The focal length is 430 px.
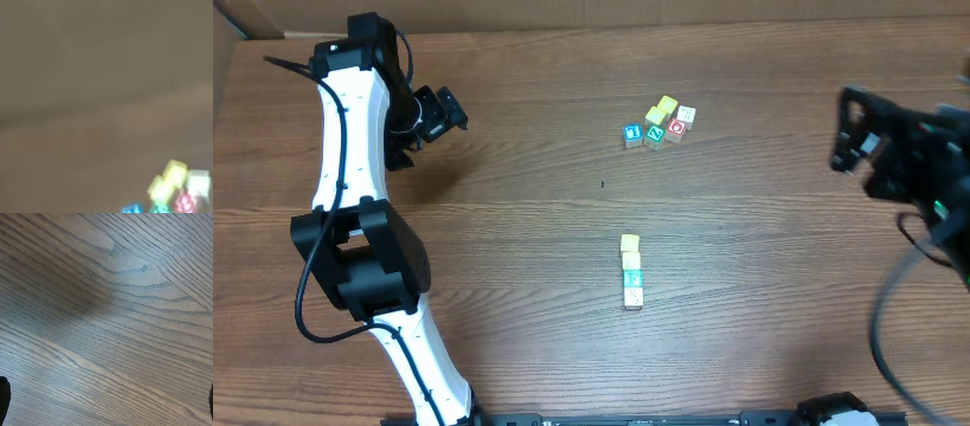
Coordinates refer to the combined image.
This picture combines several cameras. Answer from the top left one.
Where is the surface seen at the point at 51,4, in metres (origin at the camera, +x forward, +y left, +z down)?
(0.660, 0.078, -0.153)

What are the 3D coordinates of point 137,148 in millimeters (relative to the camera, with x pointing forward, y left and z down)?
(726, -55, 70)

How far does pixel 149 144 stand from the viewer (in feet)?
2.356

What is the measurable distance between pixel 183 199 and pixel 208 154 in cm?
9.6

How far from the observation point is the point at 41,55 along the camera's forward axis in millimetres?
750

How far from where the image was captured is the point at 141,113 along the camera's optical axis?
76.9 centimetres

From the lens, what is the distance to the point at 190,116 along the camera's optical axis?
71.6cm

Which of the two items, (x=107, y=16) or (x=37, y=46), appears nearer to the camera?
(x=107, y=16)

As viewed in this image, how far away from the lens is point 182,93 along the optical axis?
0.754 m

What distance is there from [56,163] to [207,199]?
291mm

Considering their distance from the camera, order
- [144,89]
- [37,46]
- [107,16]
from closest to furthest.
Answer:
[107,16] → [37,46] → [144,89]

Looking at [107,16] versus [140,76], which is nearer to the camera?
[107,16]

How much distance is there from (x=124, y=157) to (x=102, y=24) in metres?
0.223

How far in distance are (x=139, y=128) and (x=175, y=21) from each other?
0.664ft

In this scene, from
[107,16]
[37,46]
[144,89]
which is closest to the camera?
[107,16]

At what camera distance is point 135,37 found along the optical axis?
0.691m

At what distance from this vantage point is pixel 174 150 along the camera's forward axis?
2.257ft

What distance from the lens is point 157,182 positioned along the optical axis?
63.2cm

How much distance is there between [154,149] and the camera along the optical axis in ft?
2.322

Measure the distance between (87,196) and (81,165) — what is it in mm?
64

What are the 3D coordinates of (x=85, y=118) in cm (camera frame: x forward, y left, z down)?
(82.6, 3.5, 2.1)

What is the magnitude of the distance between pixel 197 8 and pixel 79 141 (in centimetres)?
32.6

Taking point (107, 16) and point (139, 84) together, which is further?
point (139, 84)
